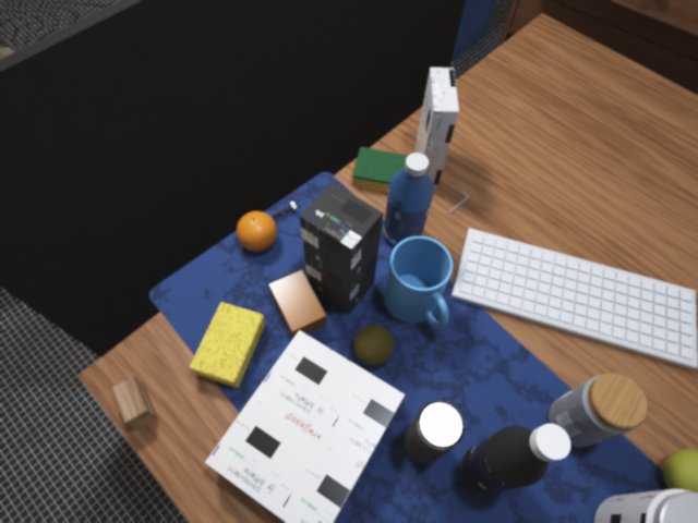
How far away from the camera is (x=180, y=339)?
709 millimetres

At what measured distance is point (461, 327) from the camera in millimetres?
723

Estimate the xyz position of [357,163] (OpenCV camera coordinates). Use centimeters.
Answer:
(1.4, -17.0, 83.5)

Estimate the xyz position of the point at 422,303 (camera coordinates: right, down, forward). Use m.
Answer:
(0.102, 0.058, 0.662)

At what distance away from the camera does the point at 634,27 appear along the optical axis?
1.391 m

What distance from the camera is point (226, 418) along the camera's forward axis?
2.151 feet

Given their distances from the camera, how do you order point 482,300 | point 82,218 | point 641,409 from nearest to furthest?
point 641,409, point 482,300, point 82,218

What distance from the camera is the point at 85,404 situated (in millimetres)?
1339

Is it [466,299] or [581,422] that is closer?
[581,422]

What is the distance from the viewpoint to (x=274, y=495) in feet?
1.819

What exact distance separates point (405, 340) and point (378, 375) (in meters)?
0.066

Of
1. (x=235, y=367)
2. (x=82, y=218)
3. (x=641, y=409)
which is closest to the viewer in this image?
(x=641, y=409)

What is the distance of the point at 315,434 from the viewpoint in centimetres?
58.8

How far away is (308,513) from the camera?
0.546 meters

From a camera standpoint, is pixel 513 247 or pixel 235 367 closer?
pixel 235 367

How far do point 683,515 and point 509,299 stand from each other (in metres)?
0.332

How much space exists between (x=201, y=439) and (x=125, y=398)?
11.2 cm

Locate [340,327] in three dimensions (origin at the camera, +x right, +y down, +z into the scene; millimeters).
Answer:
(-12, 99, 720)

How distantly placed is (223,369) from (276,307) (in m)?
0.128

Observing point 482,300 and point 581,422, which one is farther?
point 482,300

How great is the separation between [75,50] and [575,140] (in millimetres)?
833

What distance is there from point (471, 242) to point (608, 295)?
0.717 ft

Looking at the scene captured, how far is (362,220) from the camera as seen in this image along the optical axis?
1.903ft
